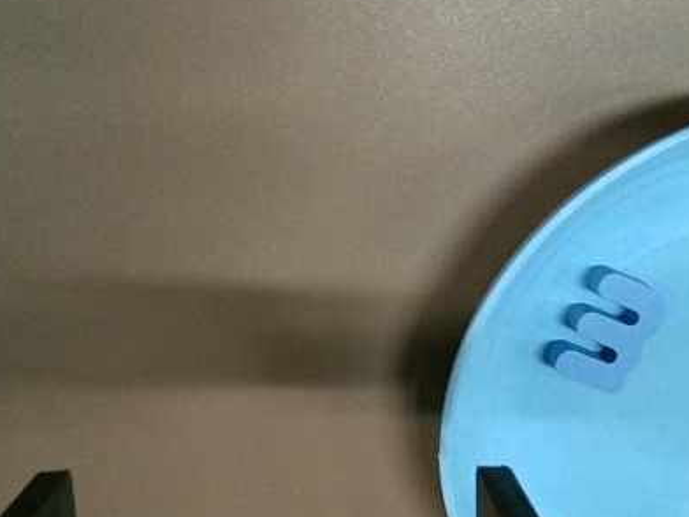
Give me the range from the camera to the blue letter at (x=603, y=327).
8.3 inches

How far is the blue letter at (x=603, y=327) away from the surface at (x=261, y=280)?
4.2 inches

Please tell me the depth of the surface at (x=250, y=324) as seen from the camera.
8.3 inches

